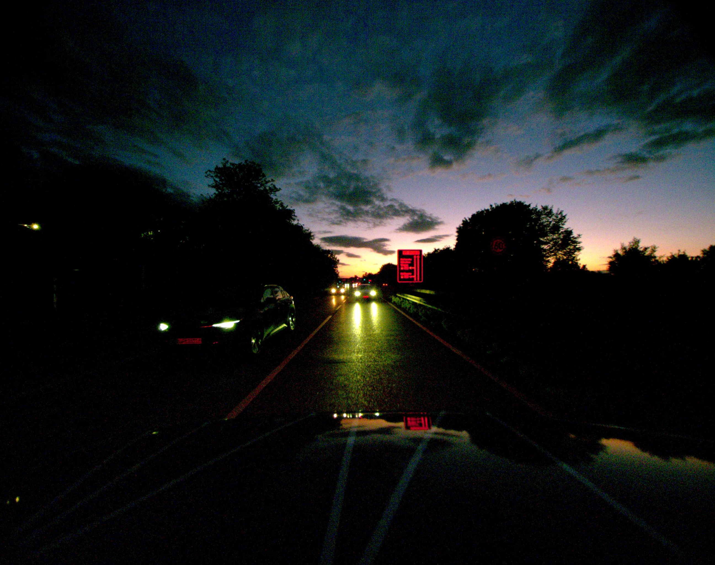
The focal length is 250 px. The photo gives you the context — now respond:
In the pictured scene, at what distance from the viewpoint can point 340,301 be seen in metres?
22.5

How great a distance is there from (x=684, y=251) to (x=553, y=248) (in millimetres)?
46838

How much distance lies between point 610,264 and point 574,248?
320 inches

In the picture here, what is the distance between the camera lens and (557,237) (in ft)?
99.4

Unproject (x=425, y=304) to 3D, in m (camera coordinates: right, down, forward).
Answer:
(3.19, 0.90, 11.99)

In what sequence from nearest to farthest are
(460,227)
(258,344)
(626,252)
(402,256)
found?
(258,344) < (402,256) < (626,252) < (460,227)

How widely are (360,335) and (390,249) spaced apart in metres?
18.3

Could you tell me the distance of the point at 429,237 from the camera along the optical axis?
25.0 meters

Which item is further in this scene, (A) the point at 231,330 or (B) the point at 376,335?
(B) the point at 376,335

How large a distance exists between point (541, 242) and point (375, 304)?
21.6 metres

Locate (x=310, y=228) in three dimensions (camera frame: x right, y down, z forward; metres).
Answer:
(-11.72, -13.61, 60.75)

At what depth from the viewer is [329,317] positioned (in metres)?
12.6

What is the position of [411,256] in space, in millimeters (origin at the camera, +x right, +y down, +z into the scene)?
(5233, -2816, 25064)

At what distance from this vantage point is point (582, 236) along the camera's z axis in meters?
26.4

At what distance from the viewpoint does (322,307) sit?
17911 millimetres

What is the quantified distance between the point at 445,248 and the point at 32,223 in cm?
5771

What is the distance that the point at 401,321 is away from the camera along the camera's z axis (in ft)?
35.3

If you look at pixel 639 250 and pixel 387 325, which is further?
pixel 639 250

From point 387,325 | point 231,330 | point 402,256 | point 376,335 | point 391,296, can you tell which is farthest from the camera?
point 402,256

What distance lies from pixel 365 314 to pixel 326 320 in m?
2.73

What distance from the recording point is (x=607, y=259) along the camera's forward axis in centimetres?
2967

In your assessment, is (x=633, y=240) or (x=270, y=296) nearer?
(x=270, y=296)

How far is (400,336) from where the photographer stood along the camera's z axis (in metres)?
7.76
